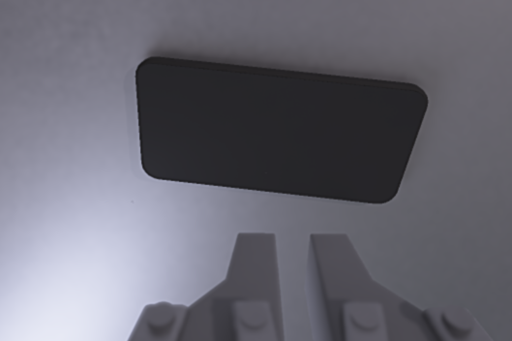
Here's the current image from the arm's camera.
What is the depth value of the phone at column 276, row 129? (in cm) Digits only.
19.5
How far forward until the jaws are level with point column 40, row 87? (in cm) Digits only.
13.2
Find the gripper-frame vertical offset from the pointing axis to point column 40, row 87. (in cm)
up: 0.2
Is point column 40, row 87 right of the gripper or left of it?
left
